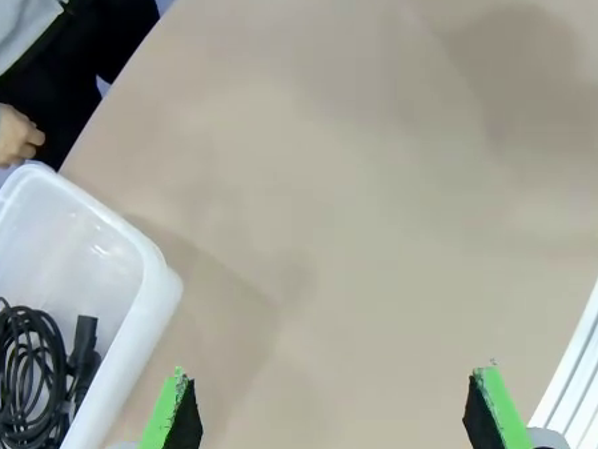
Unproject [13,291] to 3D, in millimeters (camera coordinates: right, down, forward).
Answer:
(-324, 69, 479)

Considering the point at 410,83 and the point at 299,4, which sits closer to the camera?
the point at 410,83

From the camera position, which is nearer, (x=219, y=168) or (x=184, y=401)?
(x=184, y=401)

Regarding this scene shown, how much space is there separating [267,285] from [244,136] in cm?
16.3

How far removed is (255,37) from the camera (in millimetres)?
546

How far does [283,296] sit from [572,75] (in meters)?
0.409

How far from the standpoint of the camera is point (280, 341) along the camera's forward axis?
45.9cm

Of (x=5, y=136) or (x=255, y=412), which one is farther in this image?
(x=5, y=136)

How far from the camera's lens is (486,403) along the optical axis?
0.109m

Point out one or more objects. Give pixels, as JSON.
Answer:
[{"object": "bin", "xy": [140, 275]}, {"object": "cable", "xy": [27, 368]}]

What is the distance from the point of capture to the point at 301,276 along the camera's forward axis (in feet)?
1.546

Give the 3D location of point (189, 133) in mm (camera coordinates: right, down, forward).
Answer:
(-123, -102, 528)

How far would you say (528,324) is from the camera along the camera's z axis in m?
0.425

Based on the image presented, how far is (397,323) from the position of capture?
446 millimetres

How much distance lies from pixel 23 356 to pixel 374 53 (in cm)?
52.4

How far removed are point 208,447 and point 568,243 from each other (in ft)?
1.377

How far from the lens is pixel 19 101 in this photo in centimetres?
63.6

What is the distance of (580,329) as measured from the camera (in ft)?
1.781
